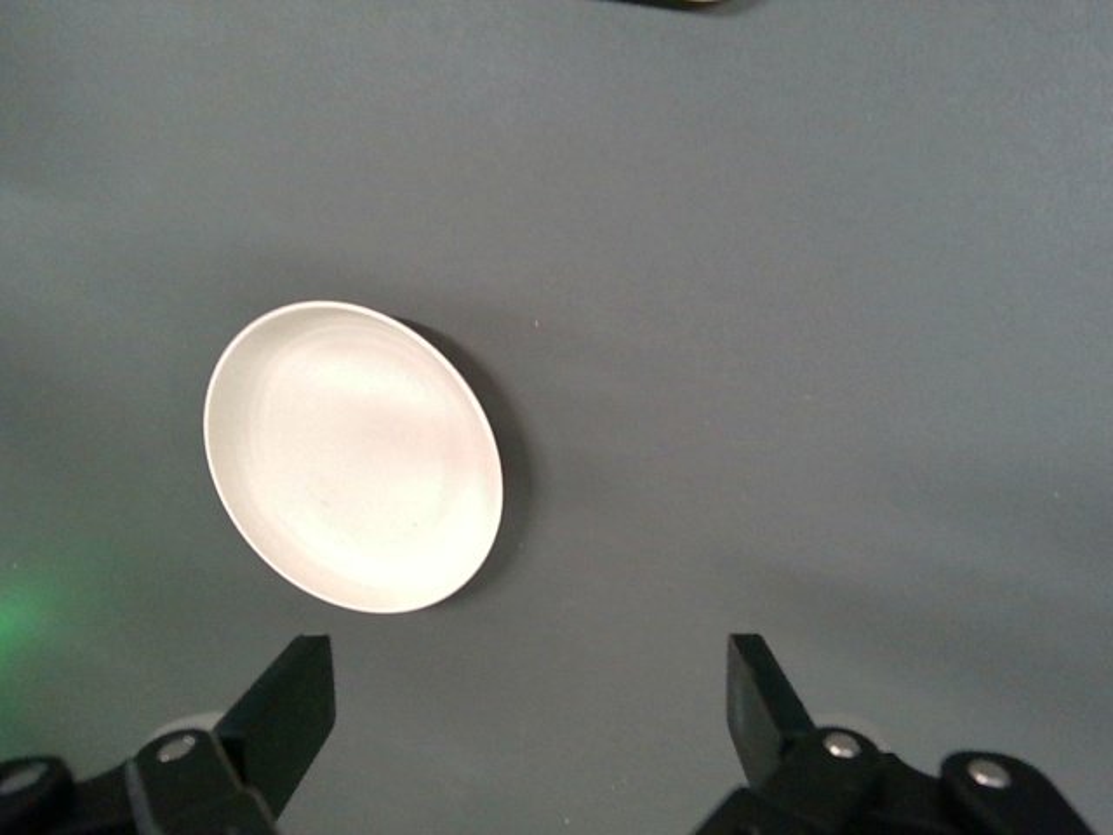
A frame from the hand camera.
1. I want to know how far the plate @ (353, 453) is from the camera.
42.1 centimetres.
2. Do you know how wide the plate @ (353, 453) is?
19.5 centimetres.
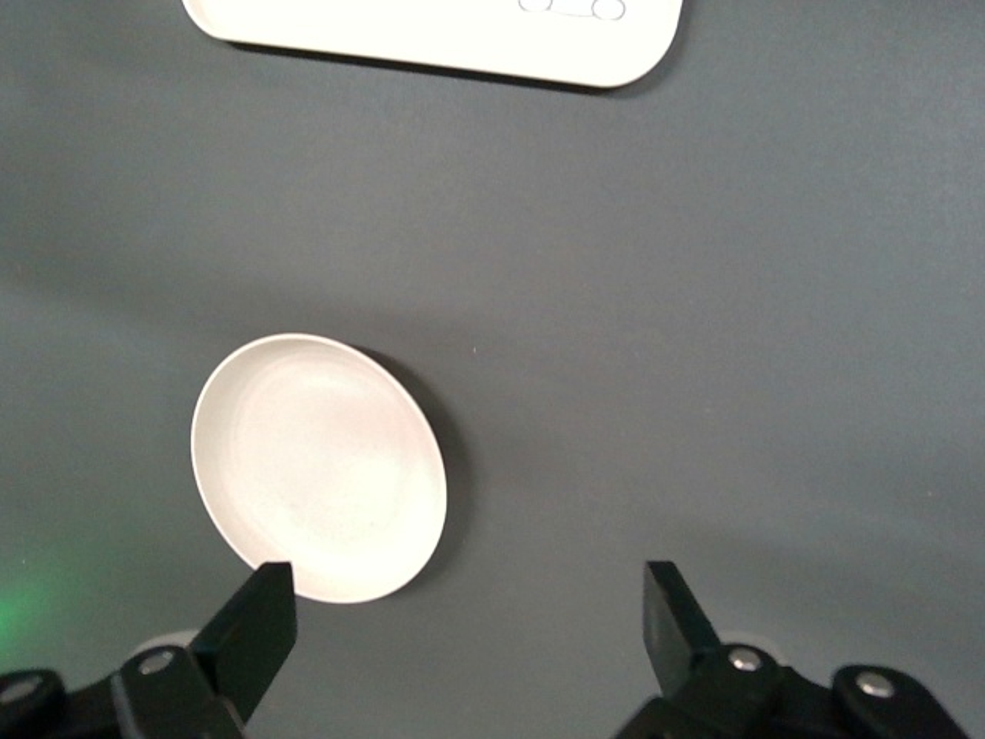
3. I want to know how far the plate @ (319, 470) is from the camera.
43.3 centimetres.
